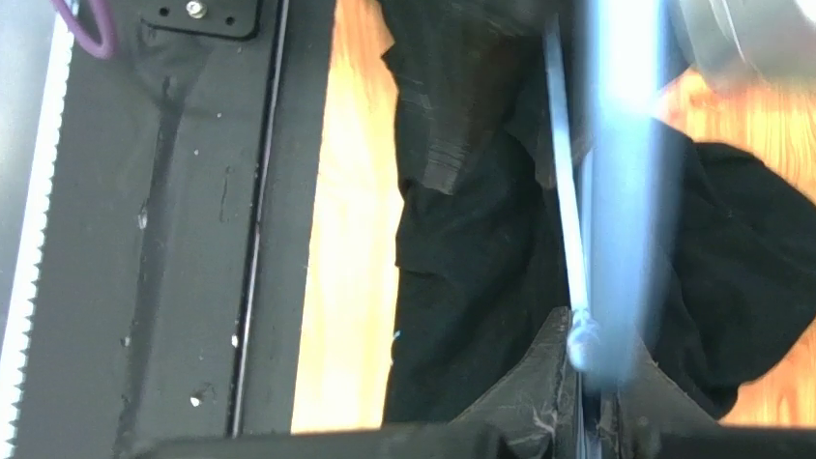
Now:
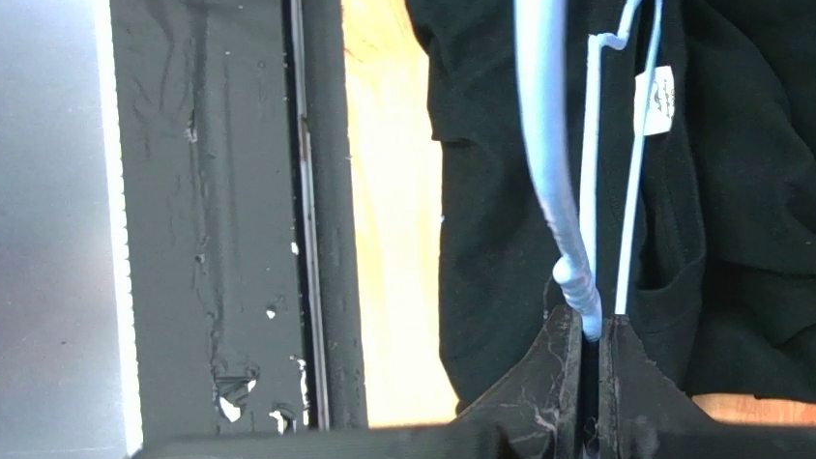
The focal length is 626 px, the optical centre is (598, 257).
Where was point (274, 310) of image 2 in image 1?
[199, 398]
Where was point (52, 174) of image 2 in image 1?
out of view
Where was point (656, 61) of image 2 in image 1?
[598, 246]
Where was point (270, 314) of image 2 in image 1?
[194, 402]
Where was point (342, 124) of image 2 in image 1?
[304, 236]
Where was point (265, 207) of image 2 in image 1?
[209, 299]
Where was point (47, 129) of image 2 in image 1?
out of view
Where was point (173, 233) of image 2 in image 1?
[96, 312]
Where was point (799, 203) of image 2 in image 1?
[686, 360]
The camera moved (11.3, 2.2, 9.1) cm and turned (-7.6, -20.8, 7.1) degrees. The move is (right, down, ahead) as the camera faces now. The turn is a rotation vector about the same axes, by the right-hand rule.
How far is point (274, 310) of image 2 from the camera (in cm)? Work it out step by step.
Match in image 1: (199, 398)
Lens distortion: small
Without the rotation = (199, 398) rotated by (7.6, 20.8, -7.1) degrees = (485, 327)
Disparity in x = 485 - 274 = 211 px
Pixels from centre = 485 - 598 = -113 px
Depth = (focal length × move right - pixels from centre × move ahead) / disparity = (626 × 11.3 - (-113) × 9.1) / 211 = (7073.8 - (-1028.3)) / 211 = 8102.1 / 211 = 38.4 cm
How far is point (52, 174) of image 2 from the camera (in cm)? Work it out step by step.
Match in image 1: out of view, so can't triangulate
Depth ≈ 40.5 cm
